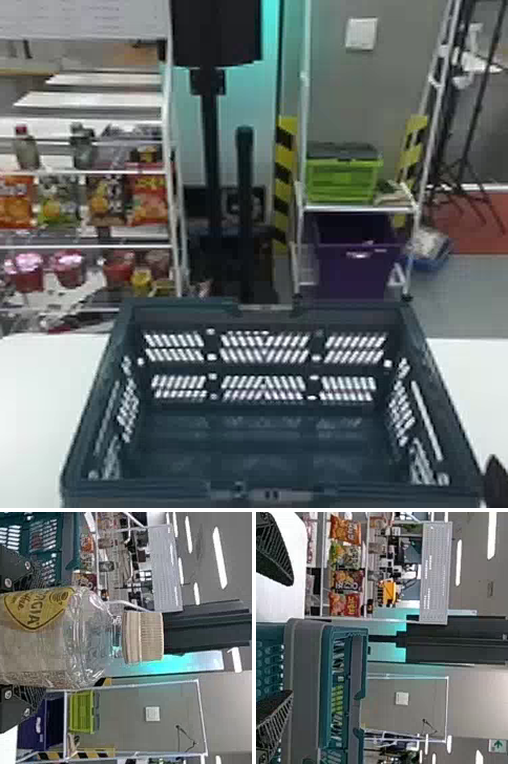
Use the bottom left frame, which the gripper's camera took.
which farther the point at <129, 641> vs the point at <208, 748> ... the point at <208, 748>
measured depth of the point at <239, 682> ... 6.7 ft
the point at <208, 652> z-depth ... 7.3 ft
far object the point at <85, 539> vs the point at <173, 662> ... the point at <173, 662>
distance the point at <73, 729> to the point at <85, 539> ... 4.9 ft
